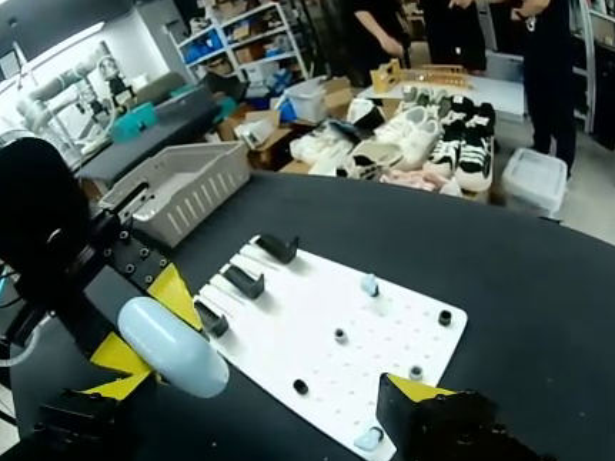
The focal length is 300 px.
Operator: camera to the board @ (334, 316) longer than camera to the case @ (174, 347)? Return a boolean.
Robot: True
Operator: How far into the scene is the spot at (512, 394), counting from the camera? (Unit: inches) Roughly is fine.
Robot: 7 in.
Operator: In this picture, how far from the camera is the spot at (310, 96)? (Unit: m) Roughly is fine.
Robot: 1.86 m.
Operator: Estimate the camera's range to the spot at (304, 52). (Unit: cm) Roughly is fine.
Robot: 314 cm.
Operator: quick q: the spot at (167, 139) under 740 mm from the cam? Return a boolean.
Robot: False
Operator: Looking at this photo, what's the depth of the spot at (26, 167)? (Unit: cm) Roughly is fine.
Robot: 10 cm.
